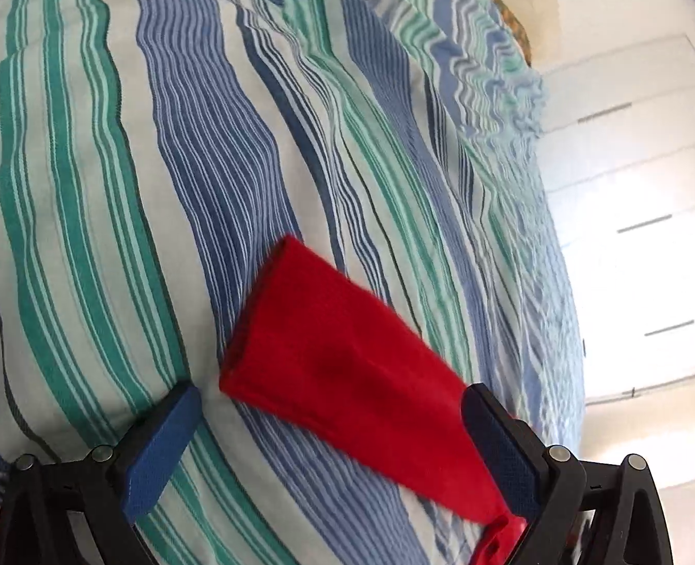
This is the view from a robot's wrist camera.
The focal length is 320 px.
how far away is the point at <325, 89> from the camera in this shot approximately 0.179 metres
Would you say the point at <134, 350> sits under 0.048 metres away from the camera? no
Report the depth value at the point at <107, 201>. approximately 0.074 metres
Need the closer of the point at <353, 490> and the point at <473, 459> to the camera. the point at <353, 490>
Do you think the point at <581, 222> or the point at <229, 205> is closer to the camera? the point at <229, 205>
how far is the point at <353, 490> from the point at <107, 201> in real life approximately 0.144 metres
